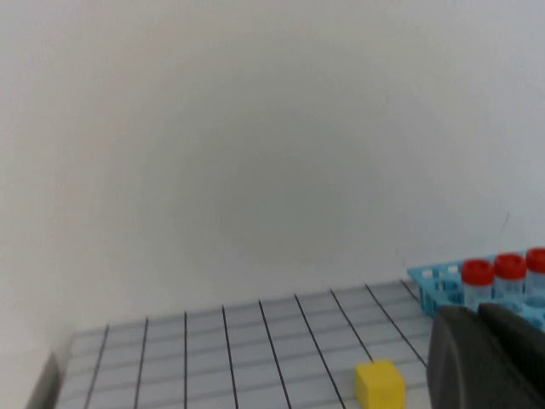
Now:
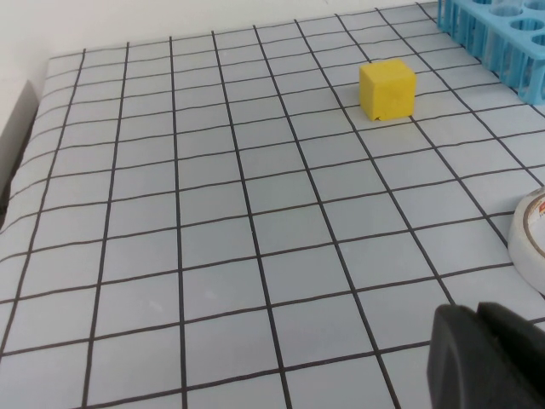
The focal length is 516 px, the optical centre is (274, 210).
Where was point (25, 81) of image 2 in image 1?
[49, 353]
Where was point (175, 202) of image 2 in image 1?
out of view
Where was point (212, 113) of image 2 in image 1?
[221, 404]
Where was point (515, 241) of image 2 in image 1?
out of view
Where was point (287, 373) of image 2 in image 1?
out of view
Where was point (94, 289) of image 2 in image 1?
out of view
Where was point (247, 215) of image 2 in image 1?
out of view
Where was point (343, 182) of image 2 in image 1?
out of view
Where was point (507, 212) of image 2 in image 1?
out of view
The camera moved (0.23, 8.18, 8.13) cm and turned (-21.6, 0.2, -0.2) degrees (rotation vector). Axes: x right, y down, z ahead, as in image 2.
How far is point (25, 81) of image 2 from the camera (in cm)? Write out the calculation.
Match in image 1: (49, 353)
Lens distortion: small
Corrected for the turn = (49, 353) rotated by (21.6, -0.2, 0.2) degrees = (54, 154)
Shift in y = 154 − 81 = 73 px
Pixels from centre = 154 − 210 = -56 px
Depth = (focal length × move down − pixels from centre × move ahead) ÷ shift = (516 × 8.18 − (-56) × 8.13) ÷ 73 = (4220.88 − (-455.28)) ÷ 73 = 4676.16 ÷ 73 = 64.1 cm
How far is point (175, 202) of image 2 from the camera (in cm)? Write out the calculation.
Match in image 1: out of view, so can't triangulate
Depth ≈ 39.3 cm
